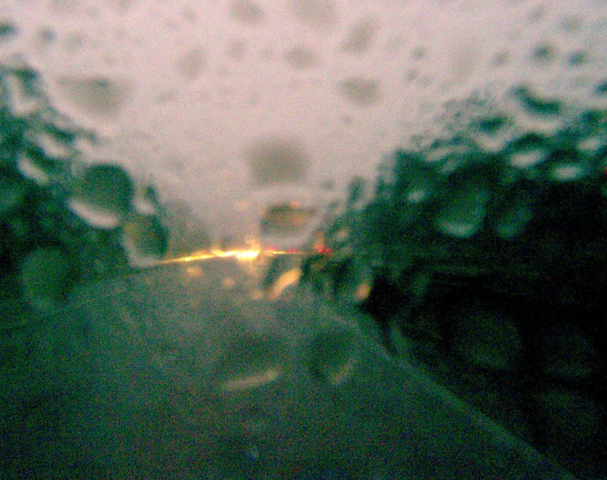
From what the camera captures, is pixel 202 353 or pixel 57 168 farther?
pixel 57 168

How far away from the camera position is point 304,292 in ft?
59.2

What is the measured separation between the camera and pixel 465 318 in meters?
10.2

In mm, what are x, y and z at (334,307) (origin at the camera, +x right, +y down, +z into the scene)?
(765, 1874, 13721)

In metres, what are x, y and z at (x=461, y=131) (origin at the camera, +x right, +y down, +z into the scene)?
(21.79, -15.26, 74.03)

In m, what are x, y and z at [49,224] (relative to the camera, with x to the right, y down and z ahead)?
(-25.34, -1.52, 46.22)

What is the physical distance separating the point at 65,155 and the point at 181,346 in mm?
49367

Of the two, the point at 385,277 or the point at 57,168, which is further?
the point at 57,168

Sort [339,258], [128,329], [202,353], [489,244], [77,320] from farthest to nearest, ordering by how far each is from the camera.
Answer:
[489,244]
[339,258]
[77,320]
[128,329]
[202,353]

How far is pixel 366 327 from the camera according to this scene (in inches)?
408

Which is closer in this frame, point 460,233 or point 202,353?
point 202,353

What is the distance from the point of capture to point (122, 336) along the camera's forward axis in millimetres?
9683

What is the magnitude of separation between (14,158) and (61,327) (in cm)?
4720

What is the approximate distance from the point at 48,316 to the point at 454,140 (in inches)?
2608

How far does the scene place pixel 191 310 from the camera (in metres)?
13.7

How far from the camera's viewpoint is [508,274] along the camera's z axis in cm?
798

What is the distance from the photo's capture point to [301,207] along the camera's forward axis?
26.9ft

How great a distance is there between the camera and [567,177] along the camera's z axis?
44394 mm

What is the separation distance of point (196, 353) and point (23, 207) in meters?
44.8

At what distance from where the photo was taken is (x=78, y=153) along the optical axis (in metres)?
50.6

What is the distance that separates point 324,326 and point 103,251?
216 feet

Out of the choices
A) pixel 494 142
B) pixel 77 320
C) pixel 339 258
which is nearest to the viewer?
pixel 77 320

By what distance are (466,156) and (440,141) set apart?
160 inches
